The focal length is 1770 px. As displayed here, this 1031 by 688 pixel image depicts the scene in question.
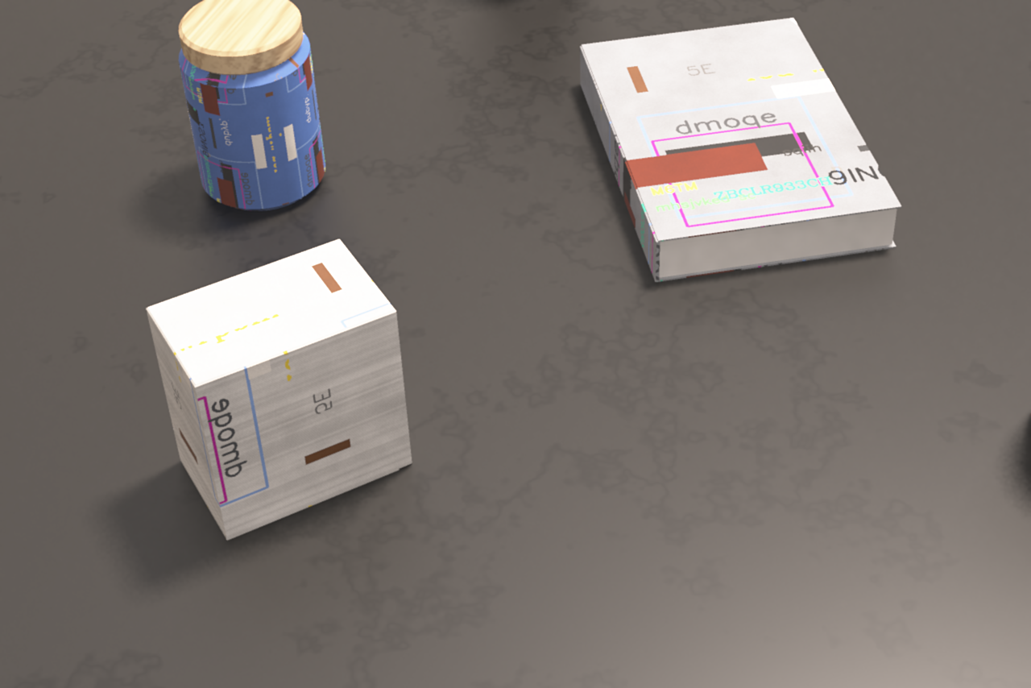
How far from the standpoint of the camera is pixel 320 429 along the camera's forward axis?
0.802 meters

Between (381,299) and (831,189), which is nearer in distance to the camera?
(381,299)

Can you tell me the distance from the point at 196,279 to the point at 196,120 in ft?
0.292

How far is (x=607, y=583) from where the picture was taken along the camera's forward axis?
788mm

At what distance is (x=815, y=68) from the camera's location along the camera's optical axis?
1040 mm

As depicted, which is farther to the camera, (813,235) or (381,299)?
(813,235)

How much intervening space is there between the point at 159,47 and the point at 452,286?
1.034ft

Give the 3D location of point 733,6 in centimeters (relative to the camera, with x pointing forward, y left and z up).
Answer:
(114.9, -14.2, 21.9)

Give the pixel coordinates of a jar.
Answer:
(251, 102)

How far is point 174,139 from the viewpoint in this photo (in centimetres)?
105.7

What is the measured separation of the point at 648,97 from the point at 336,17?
0.805 feet

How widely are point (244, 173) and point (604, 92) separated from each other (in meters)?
0.215

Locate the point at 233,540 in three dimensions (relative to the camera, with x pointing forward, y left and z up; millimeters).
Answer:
(815, 130, -91)

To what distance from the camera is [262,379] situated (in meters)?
0.766

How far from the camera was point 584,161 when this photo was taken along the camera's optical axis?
3.369 feet

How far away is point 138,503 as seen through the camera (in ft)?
2.736

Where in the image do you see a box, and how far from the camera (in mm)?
[283,386], 775 mm

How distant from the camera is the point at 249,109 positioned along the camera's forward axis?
949 millimetres

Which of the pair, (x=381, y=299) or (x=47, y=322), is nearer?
(x=381, y=299)
